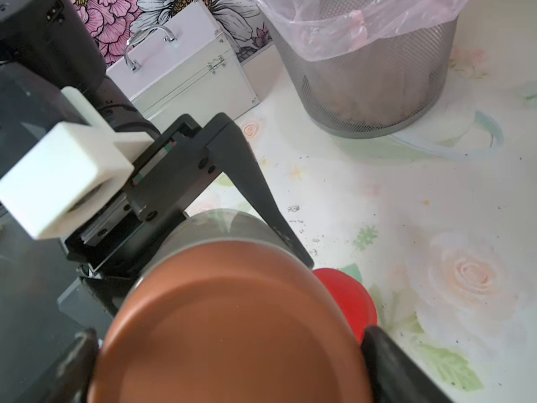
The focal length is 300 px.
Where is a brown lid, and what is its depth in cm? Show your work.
Location: (229, 345)
Opposite edges: (107, 334), (352, 334)
Span in the image = 352 − 107 = 245 px
Real span ≈ 6.6 cm
Depth = focal length × real span / span in the image = 300 × 6.6 / 245 = 8.1 cm
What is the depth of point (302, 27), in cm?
31.1
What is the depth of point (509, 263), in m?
0.319
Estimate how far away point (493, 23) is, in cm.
45.8
